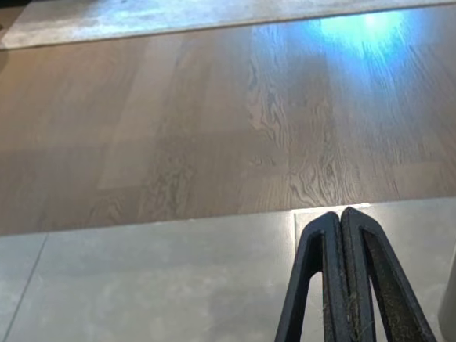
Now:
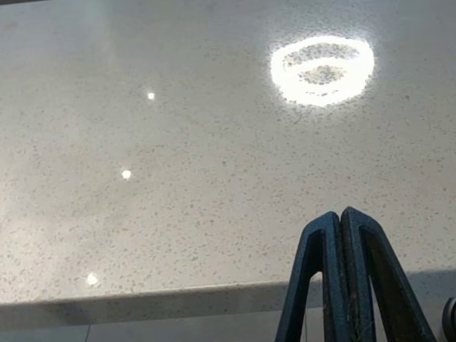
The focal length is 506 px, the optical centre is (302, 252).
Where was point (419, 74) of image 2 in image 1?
out of view
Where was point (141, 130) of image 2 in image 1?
out of view
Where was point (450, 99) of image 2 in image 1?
out of view
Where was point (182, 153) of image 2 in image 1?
out of view
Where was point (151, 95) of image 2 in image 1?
out of view
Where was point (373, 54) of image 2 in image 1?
out of view
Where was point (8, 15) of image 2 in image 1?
out of view
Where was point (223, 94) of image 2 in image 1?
out of view
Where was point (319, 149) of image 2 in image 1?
out of view
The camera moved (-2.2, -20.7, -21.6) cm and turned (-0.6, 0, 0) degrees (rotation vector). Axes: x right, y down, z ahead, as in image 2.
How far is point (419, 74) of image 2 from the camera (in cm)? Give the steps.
Match in image 1: out of view, so can't triangulate
Depth by eye ~ 54.7 cm
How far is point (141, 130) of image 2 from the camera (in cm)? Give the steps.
Match in image 1: out of view, so can't triangulate
Depth by eye ~ 52.4 cm
